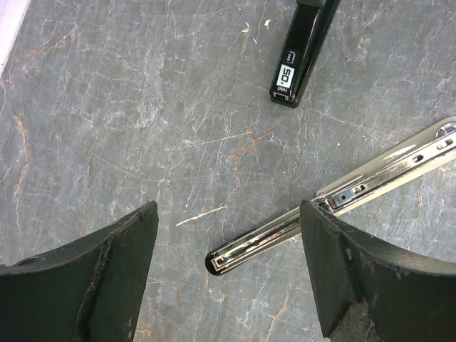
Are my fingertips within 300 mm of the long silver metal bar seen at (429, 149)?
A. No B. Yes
B
